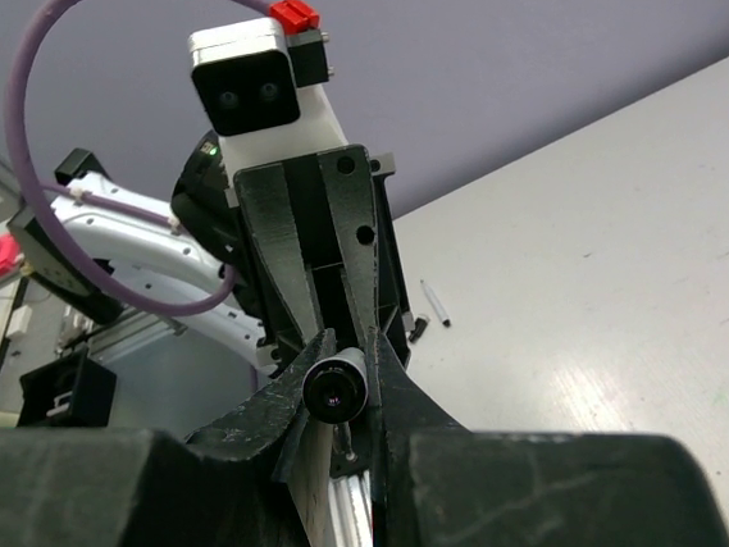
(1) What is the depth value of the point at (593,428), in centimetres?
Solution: 50.3 centimetres
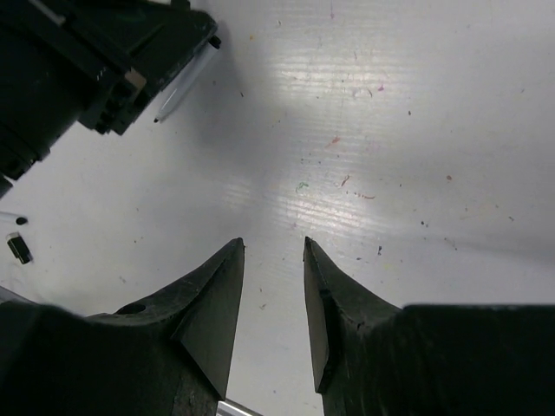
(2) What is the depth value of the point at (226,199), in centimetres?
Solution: 27.2 centimetres
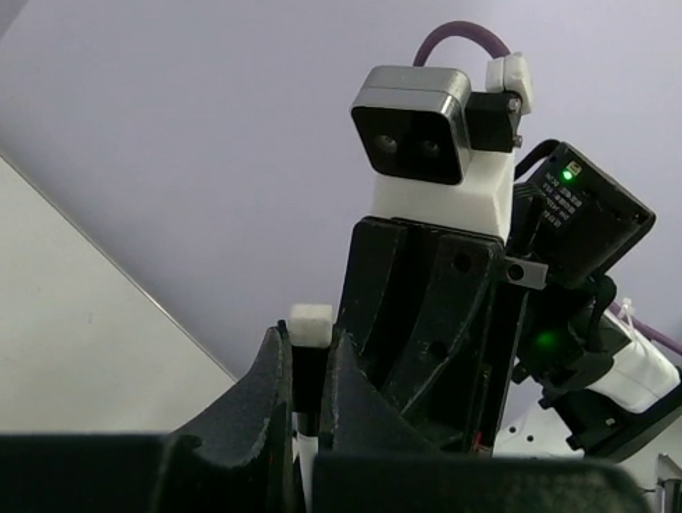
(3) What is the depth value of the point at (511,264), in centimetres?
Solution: 20.8 centimetres
